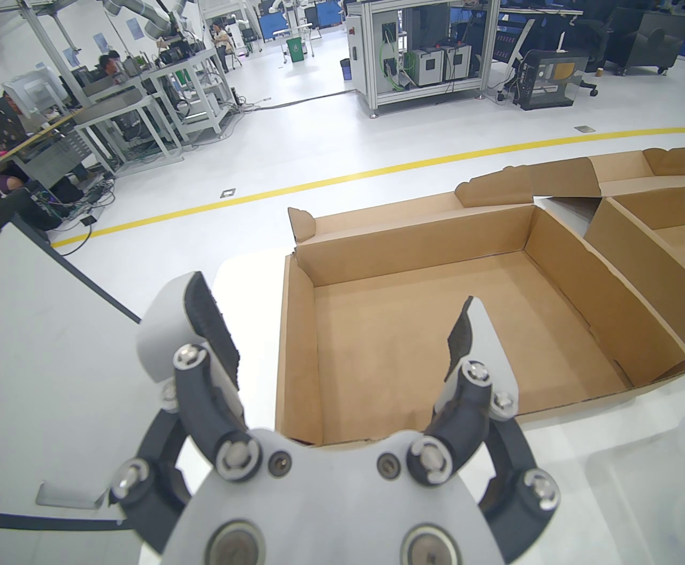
<question>How much farther than point 431,321 is point 388,172 from the camera in m? Tell me briefly.</question>
<answer>About 1.646 m further away.</answer>
<question>How much farther than point 139,237 is point 396,70 from the camera in m? Tell me briefly.</question>
<answer>About 0.449 m further away.</answer>
<question>How much farther than point 428,314 is point 97,527 from the camera in m? Tell me briefly.</question>
<answer>About 0.076 m further away.</answer>
